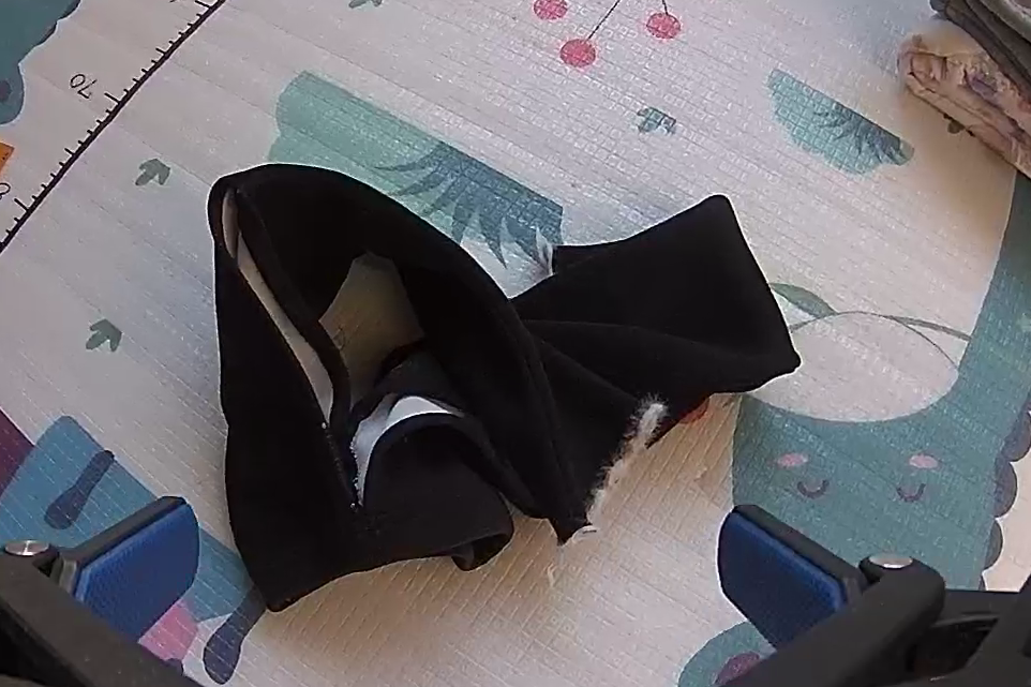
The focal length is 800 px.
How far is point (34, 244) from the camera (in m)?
0.497
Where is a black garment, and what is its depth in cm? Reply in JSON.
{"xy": [531, 391], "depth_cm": 36.1}
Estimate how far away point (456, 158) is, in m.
0.489
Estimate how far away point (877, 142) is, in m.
0.469
